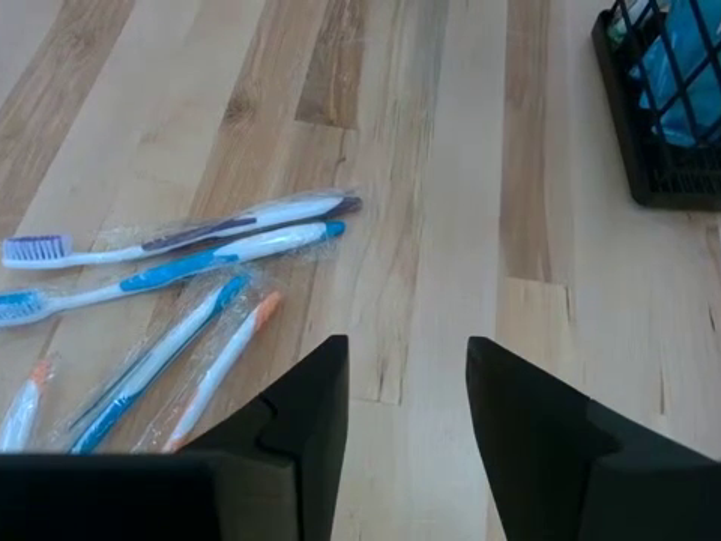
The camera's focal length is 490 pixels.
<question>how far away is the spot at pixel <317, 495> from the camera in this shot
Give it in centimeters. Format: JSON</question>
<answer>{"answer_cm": 7.1}</answer>
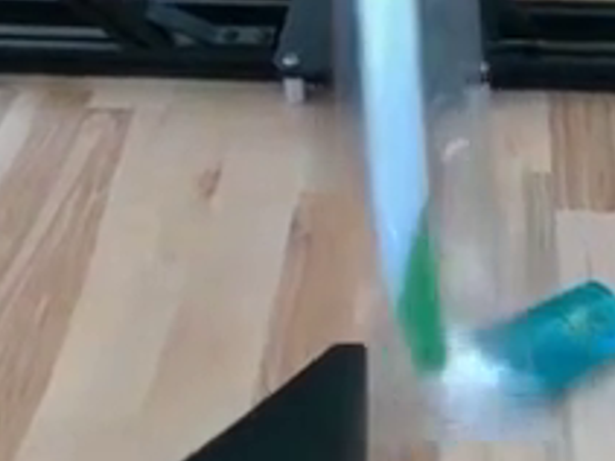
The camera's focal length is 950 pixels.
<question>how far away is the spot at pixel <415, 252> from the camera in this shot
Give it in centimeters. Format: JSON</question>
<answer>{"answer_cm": 13.0}</answer>
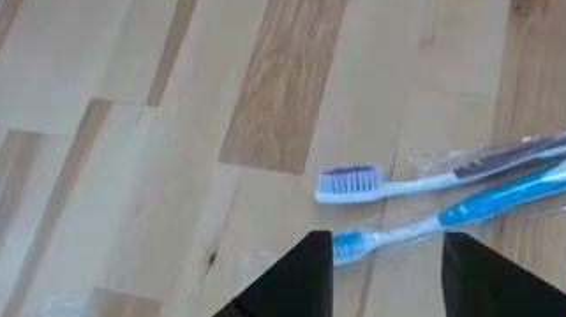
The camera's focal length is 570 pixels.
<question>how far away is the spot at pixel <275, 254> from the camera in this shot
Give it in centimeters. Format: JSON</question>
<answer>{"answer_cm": 27.3}</answer>
